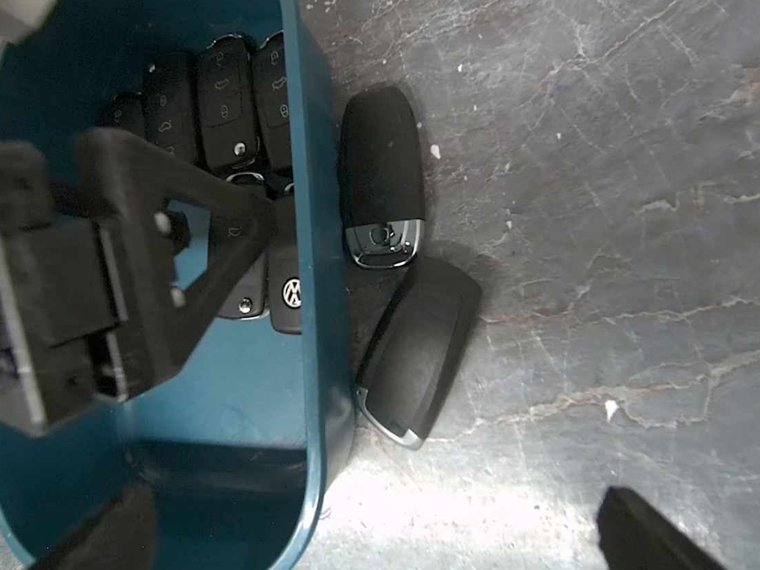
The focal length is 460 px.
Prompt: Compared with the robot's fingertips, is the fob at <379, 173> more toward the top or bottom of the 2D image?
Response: top

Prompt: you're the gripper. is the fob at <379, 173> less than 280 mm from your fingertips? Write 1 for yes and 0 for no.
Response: 1

